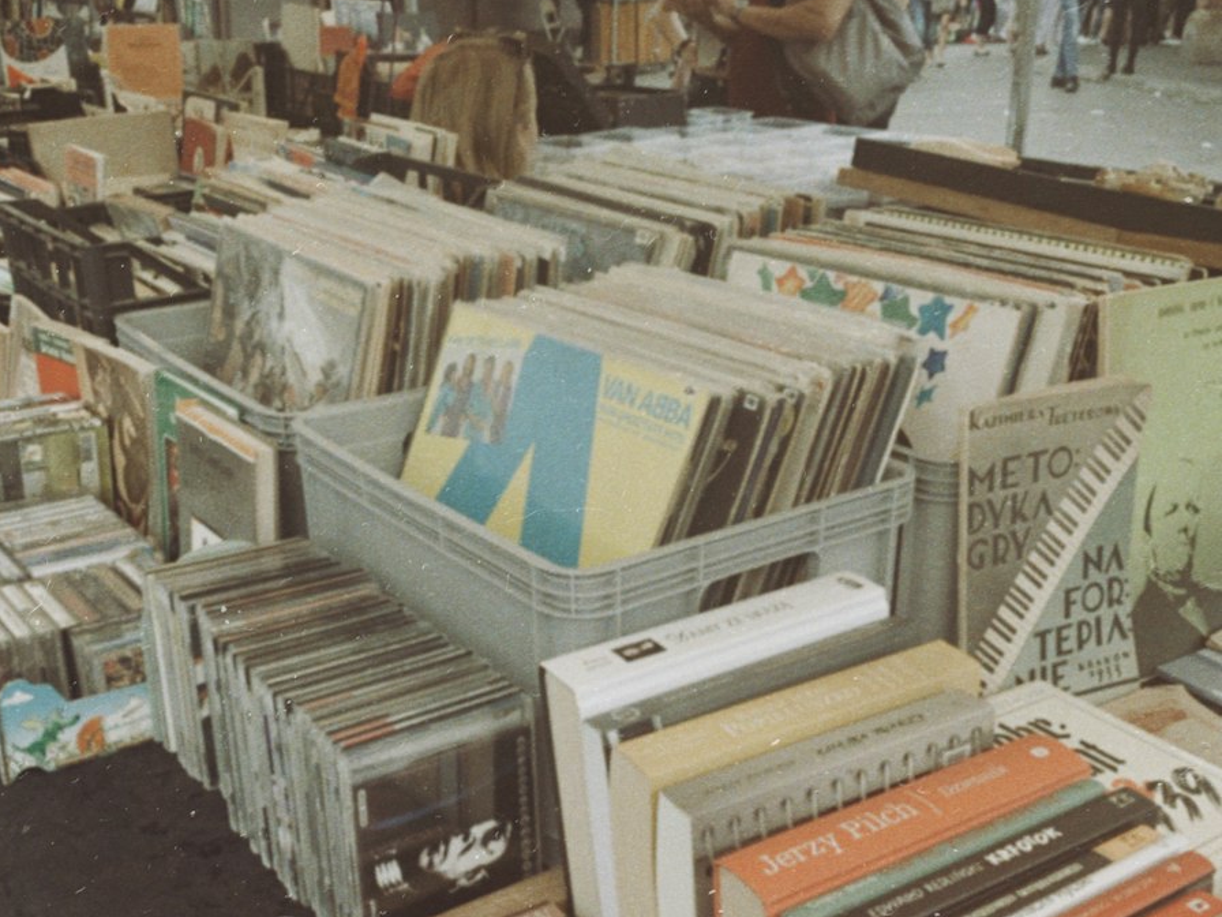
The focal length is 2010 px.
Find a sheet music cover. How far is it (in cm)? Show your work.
Position in the image: (1052, 534)
Opposite edges: (1044, 678), (1063, 386)
Apparent span = √((1063 − 1044)² + (678 − 386)²) = 293 px
Real span ≈ 28.1 cm
Distance = focal length × real span / apparent span = 2010 × 28.1 / 293 = 192.8 cm
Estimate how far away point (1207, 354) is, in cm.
197.7
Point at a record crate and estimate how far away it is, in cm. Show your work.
Position in the image: (536, 587)
Opposite edges: (313, 527), (891, 581)
Apparent span = √((891 − 313)² + (581 − 527)²) = 581 px
Real span ≈ 52.4 cm
Distance = focal length × real span / apparent span = 2010 × 52.4 / 581 = 181.3 cm
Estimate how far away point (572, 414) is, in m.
1.826
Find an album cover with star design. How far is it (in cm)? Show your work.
Position in the image: (925, 313)
Opposite edges: (745, 244), (1009, 389)
Apparent span = √((1009 − 745)² + (389 − 244)²) = 301 px
Real span ≈ 29.1 cm
Distance = focal length × real span / apparent span = 2010 × 29.1 / 301 = 194.3 cm
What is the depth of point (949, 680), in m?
1.639
